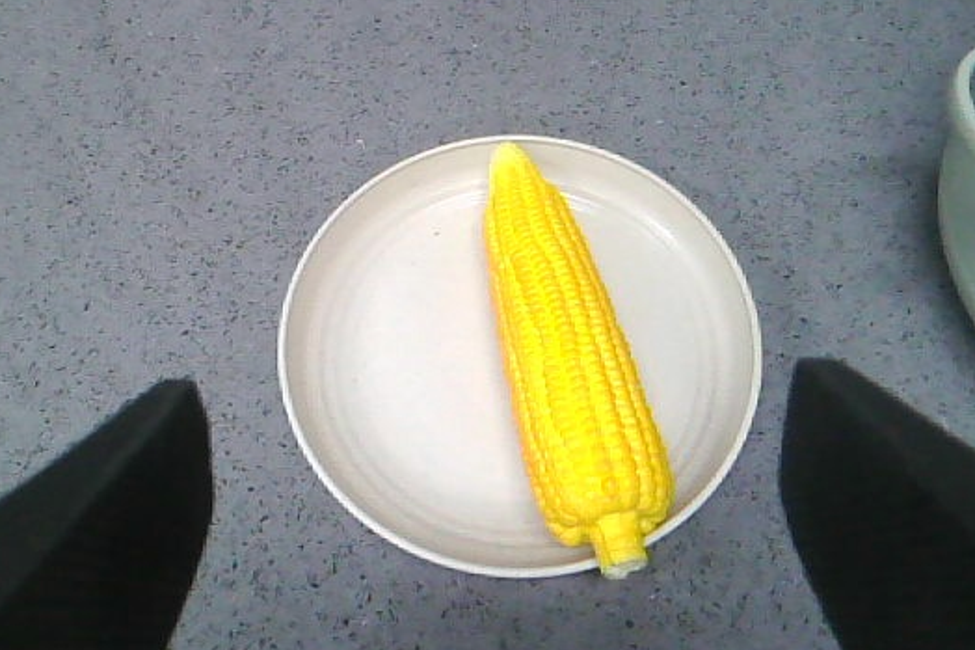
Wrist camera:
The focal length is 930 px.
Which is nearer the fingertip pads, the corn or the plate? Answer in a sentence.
Go with the corn.

